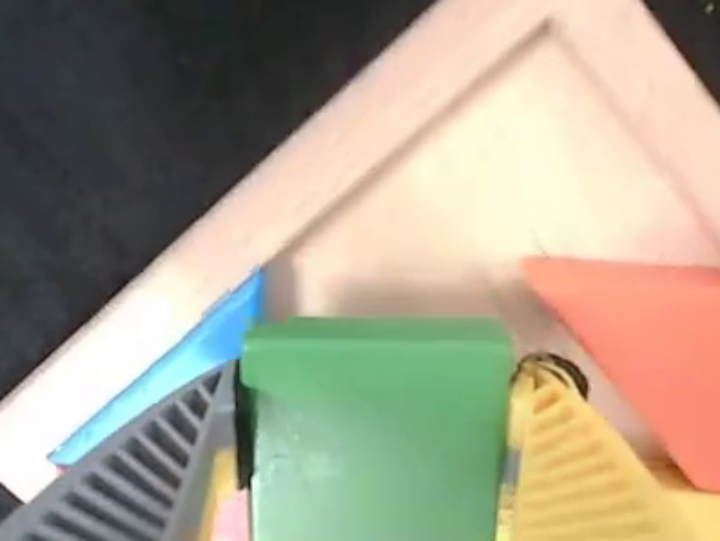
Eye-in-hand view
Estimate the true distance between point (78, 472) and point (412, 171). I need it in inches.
That's roughly 2.4 inches.
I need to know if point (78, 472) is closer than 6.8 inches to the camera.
yes
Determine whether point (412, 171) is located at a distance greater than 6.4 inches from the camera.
no
